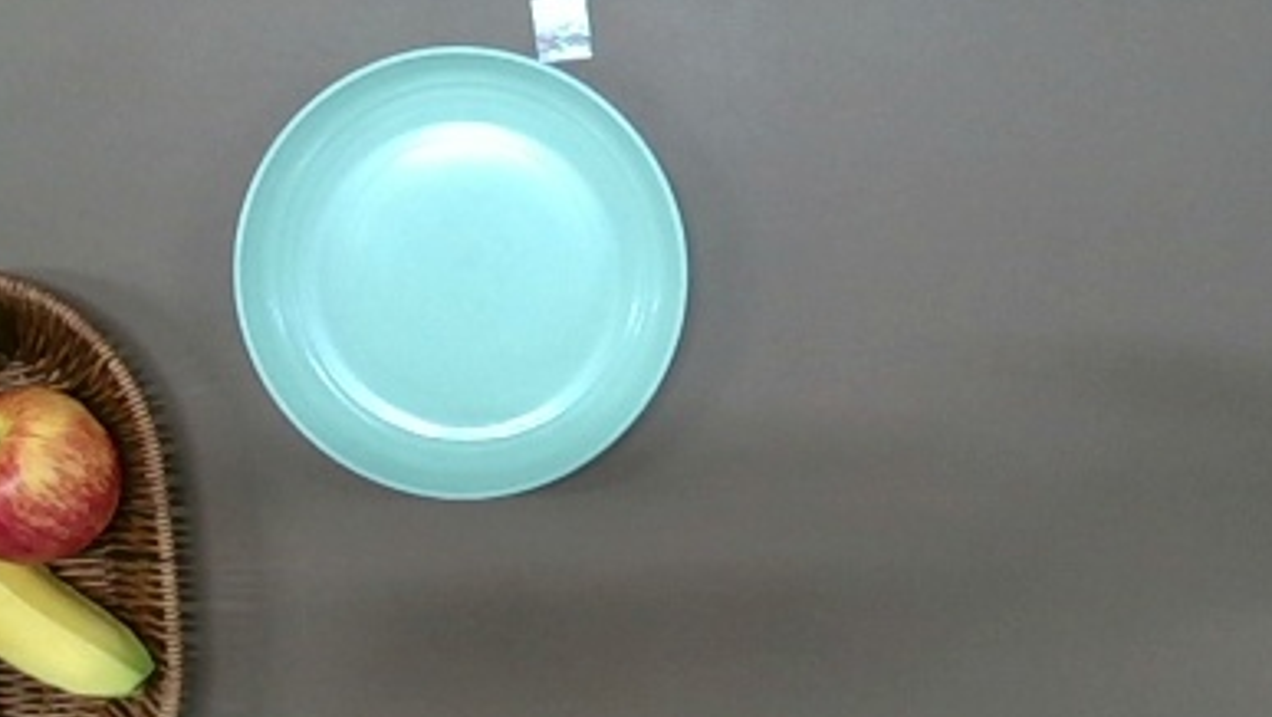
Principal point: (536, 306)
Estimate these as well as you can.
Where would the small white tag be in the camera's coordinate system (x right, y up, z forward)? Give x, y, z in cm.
[1.1, 12.9, 56.4]
